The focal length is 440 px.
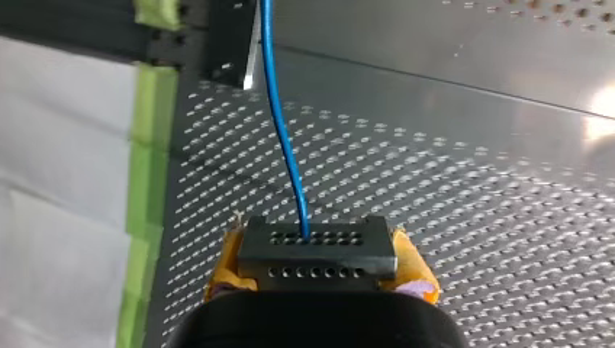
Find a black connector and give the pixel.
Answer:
(316,245)

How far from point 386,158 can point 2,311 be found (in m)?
0.66

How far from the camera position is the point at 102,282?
60.2cm

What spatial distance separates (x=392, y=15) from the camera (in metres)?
0.41

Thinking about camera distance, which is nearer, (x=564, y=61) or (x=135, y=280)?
(x=564, y=61)

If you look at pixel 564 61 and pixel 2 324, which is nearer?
pixel 564 61

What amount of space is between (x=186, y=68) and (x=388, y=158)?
0.24 m

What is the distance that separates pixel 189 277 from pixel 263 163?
0.19 meters

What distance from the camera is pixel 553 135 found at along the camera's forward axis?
405 millimetres

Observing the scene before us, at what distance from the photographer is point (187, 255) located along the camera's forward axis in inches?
21.61

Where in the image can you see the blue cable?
[285,145]

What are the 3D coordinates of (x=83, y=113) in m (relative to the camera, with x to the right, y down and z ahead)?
(-0.274, -0.088, 0.531)

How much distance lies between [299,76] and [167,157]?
18.8 centimetres

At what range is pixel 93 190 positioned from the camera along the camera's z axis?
56.0cm

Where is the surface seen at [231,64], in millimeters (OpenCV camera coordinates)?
(-82, -128, 461)

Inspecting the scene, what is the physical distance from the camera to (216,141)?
49.5cm

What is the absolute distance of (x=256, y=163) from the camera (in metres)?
0.49

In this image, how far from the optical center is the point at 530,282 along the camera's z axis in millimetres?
449

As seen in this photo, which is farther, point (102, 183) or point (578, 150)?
point (102, 183)
